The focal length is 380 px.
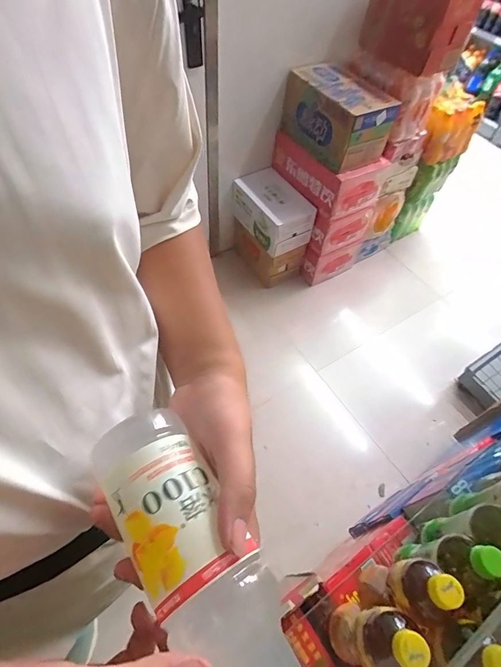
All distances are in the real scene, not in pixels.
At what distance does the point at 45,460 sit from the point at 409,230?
2.153 metres

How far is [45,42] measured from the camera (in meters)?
0.157

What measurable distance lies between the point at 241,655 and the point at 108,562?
166mm

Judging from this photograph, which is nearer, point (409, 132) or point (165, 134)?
point (165, 134)

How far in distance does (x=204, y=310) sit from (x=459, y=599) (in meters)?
0.389

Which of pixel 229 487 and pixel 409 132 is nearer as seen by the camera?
pixel 229 487

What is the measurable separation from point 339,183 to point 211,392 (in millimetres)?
1363

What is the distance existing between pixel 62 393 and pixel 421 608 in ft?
1.457

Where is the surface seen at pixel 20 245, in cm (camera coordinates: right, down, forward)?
(-10.5, -4.0, 17.1)

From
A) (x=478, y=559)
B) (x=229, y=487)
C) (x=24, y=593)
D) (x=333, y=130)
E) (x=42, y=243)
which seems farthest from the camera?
(x=333, y=130)

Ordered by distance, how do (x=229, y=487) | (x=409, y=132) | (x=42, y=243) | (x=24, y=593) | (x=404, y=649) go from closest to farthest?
(x=42, y=243)
(x=229, y=487)
(x=24, y=593)
(x=404, y=649)
(x=409, y=132)

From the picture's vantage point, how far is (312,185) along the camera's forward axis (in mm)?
1531

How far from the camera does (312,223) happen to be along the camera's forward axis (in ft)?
5.266

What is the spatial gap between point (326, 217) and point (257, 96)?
0.591m

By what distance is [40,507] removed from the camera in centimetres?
22.5

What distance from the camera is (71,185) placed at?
0.179 m

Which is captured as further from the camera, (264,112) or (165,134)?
(264,112)

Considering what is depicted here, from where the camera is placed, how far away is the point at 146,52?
230mm

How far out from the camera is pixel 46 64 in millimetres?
159

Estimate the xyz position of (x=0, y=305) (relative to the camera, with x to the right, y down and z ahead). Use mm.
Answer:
(-119, -13, 179)

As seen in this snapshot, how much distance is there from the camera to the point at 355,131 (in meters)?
1.343

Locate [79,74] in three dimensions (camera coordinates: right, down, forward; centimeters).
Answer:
(-8.0, -12.1, 17.5)

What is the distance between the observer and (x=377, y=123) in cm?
131.9
